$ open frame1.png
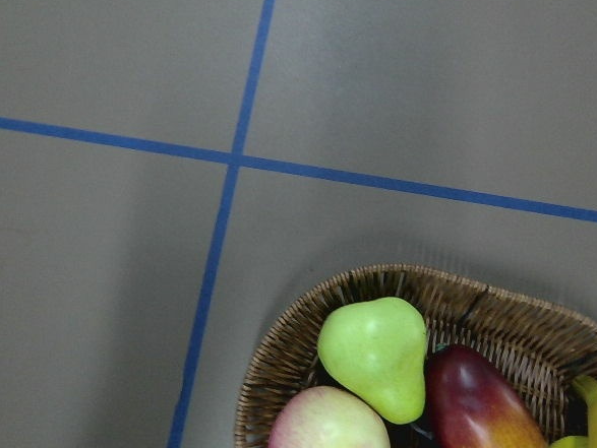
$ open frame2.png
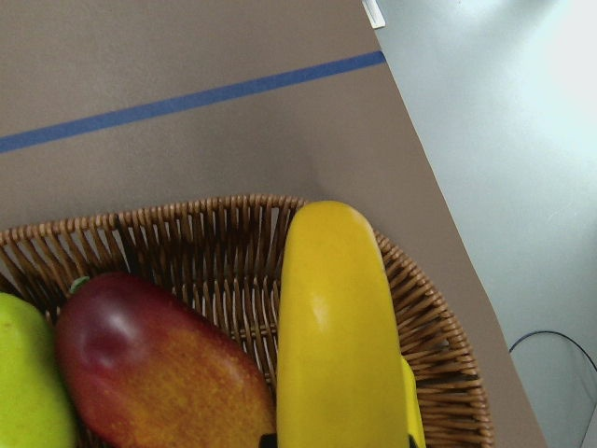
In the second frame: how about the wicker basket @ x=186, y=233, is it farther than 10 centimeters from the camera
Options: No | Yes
Yes
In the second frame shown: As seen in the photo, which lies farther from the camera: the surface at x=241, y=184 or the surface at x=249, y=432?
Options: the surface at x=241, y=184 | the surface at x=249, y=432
the surface at x=241, y=184
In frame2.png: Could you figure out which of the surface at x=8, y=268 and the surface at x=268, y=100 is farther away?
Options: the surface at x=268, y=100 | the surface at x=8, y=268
the surface at x=268, y=100
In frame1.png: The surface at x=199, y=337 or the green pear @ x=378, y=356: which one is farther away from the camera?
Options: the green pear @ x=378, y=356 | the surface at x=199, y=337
the surface at x=199, y=337
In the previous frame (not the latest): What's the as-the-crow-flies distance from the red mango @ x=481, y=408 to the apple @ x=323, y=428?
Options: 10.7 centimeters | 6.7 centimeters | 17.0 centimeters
10.7 centimeters
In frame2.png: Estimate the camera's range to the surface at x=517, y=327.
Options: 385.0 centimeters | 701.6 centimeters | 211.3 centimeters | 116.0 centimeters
116.0 centimeters
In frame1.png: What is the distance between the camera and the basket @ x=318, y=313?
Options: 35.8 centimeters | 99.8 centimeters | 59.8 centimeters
35.8 centimeters
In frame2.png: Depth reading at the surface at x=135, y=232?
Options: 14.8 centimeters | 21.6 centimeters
21.6 centimeters
